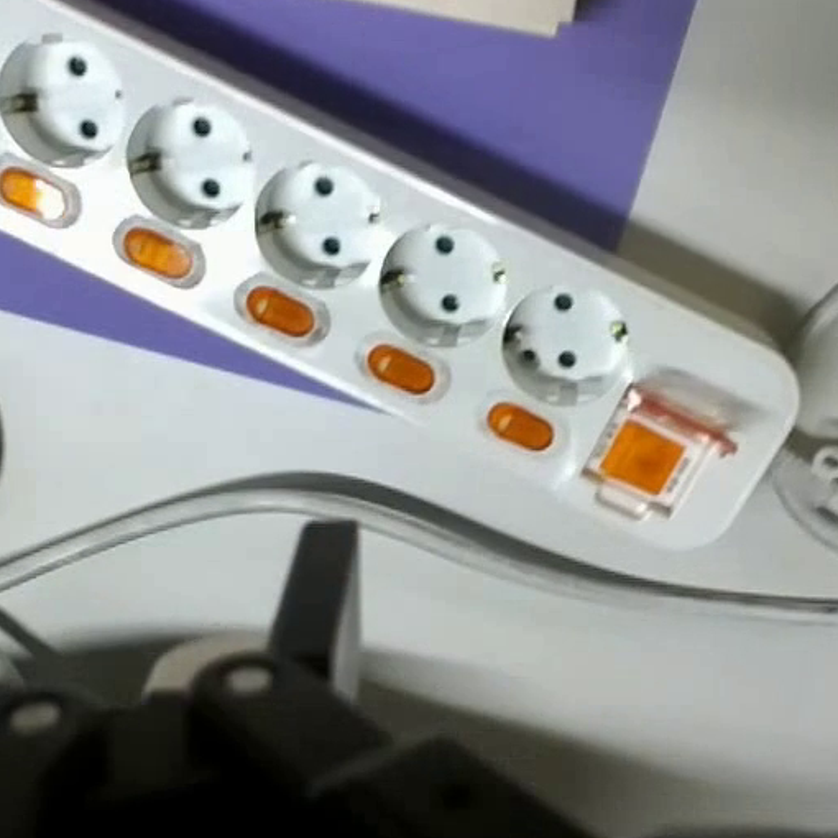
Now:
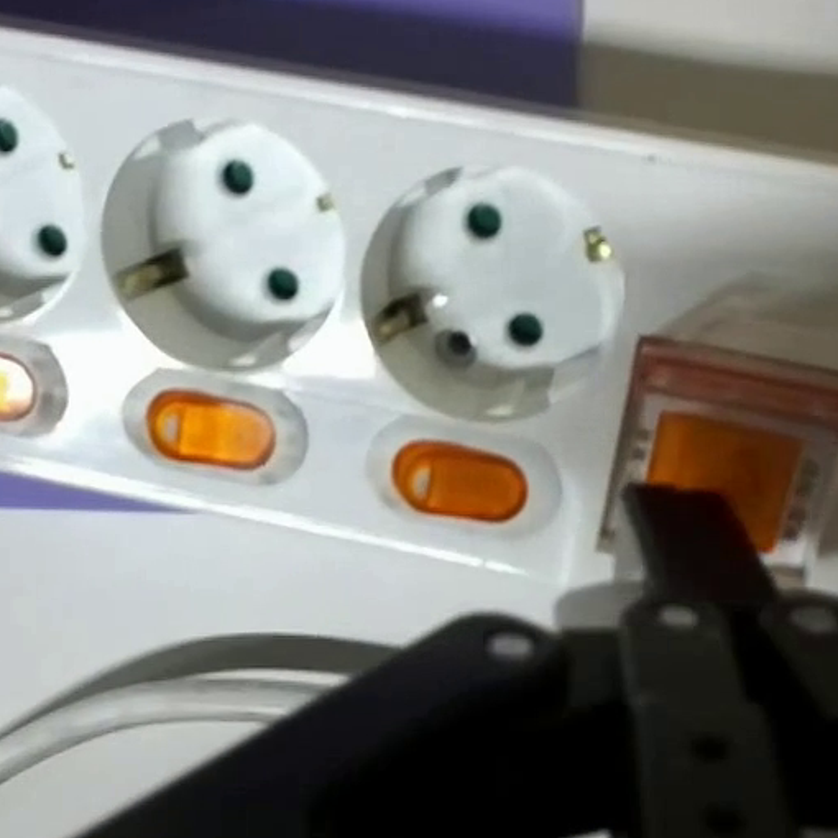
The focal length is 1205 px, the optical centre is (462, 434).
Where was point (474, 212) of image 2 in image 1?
[560, 297]
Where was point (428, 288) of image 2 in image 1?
[525, 326]
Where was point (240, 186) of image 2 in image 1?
[444, 249]
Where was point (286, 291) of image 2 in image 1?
[451, 307]
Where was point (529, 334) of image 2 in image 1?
[568, 362]
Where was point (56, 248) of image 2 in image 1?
[332, 250]
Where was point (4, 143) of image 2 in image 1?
[323, 190]
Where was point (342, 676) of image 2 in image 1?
[395, 511]
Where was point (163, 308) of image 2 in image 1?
[392, 301]
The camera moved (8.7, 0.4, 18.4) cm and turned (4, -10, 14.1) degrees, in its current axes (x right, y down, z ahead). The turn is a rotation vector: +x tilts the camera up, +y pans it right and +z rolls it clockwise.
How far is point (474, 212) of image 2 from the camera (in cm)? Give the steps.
Match in image 1: (560, 297)
Lens distortion: small
With the camera's turn undone = (560, 297) rotated by (-4, 10, -14.1) degrees = (746, 332)
Disparity in x = 746 - 474 = 272 px
Pixels from centre = 746 - 462 = 284 px
Depth = (focal length * move right - pixels from centre * move ahead) / disparity = (1205 * 8.7 - 284 * 18.4) / 272 = (10483.5 - 5225.6) / 272 = 5257.9 / 272 = 19.3 cm
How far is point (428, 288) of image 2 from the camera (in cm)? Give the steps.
Match in image 1: (525, 326)
Lens distortion: small
With the camera's turn undone = (525, 326) rotated by (-4, 10, -14.1) degrees = (719, 370)
Disparity in x = 719 - 428 = 291 px
Pixels from centre = 719 - 462 = 257 px
Depth = (focal length * move right - pixels from centre * move ahead) / disparity = (1205 * 8.7 - 257 * 18.4) / 291 = (10483.5 - 4728.8) / 291 = 5754.7 / 291 = 19.8 cm
